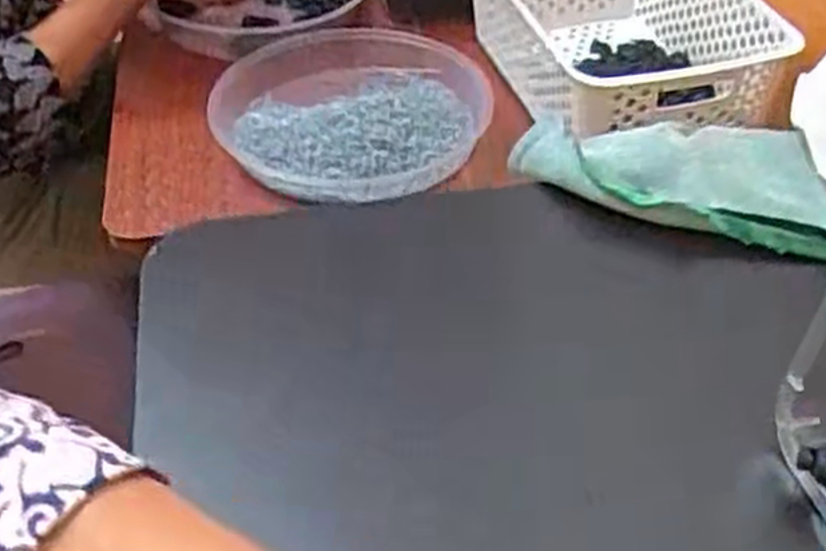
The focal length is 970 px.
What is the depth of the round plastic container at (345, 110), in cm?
87.0
